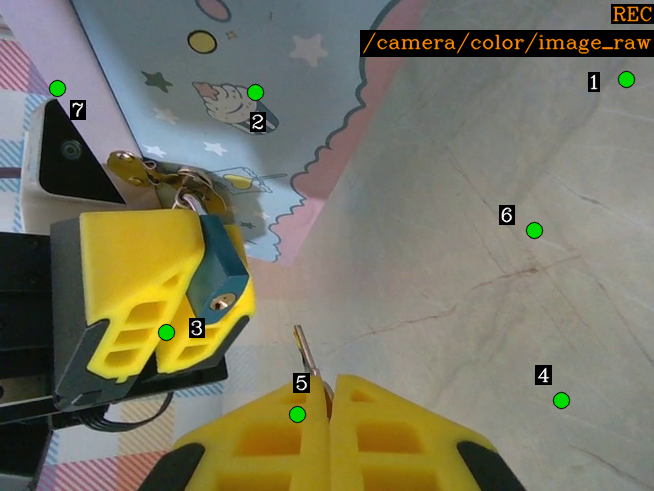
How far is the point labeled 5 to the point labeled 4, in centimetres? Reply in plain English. Straight-line distance, the point labeled 5 to the point labeled 4: 7.1 cm.
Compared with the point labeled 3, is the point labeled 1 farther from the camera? no
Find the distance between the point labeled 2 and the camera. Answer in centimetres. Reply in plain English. In camera coordinates, the point labeled 2 has a depth of 8.6 cm.
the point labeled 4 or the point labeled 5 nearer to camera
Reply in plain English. In this photo, of the point labeled 4 and the point labeled 5, the one closer to the camera is the point labeled 5.
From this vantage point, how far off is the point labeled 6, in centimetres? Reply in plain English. The camera's distance to the point labeled 6 comes out to 11.0 cm.
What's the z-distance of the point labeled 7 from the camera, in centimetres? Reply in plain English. The point labeled 7 is at a depth of 8.8 cm.
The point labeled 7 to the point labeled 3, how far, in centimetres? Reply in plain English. Going straight from the point labeled 7 to the point labeled 3 covers 8.3 cm.
